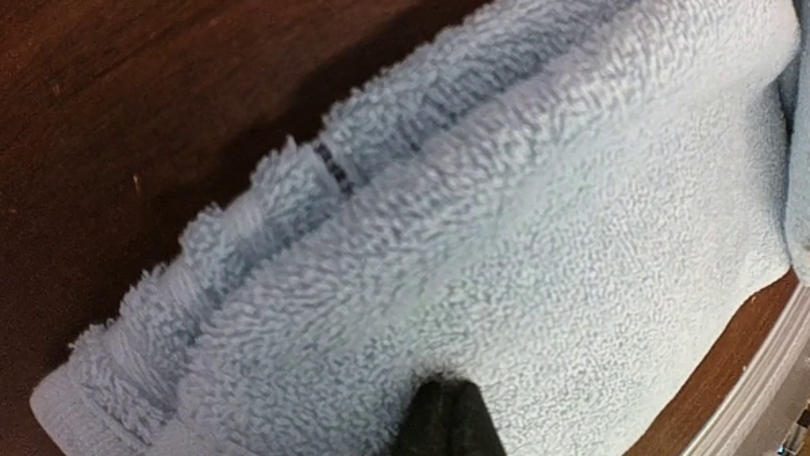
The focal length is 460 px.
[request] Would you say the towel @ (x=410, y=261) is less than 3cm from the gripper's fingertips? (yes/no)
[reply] No.
